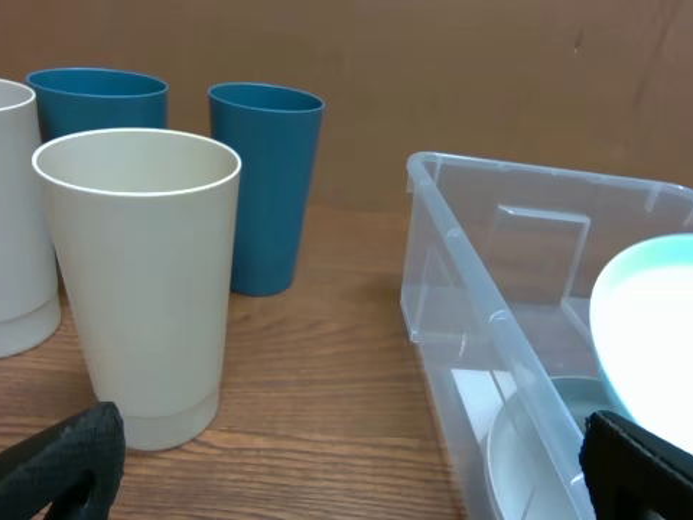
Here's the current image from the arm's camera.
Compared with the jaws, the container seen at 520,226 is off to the right.
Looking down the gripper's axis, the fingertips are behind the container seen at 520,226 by 13.1 in.
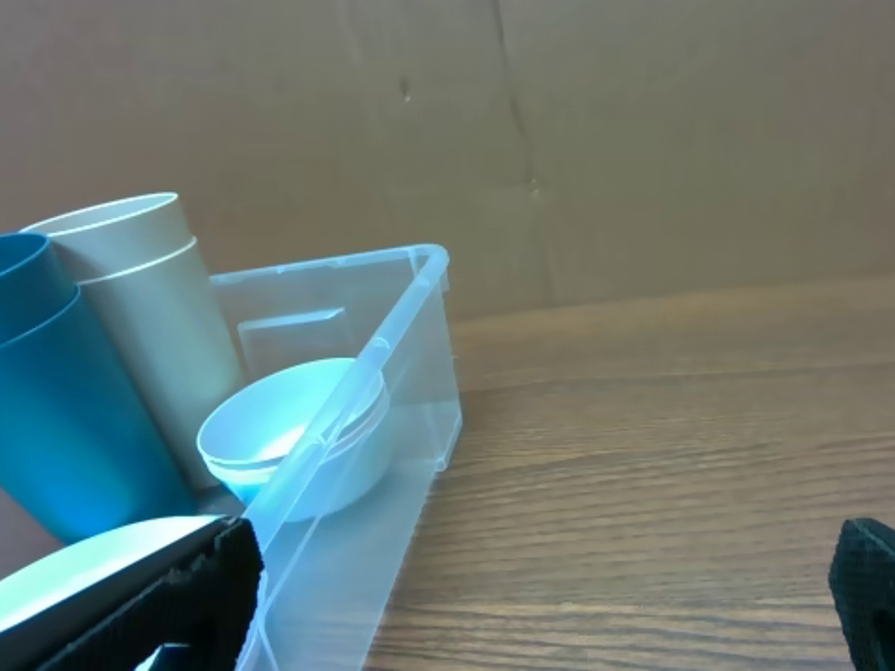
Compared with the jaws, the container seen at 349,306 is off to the left.
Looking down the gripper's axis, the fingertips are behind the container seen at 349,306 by 14.0 in.
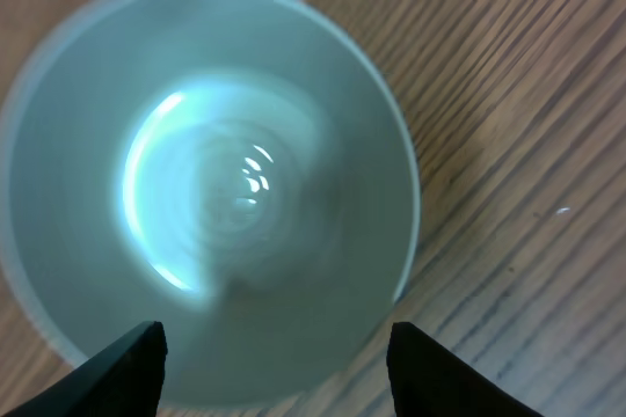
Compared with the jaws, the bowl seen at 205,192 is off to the left.
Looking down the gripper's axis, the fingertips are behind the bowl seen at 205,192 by 2.6 in.
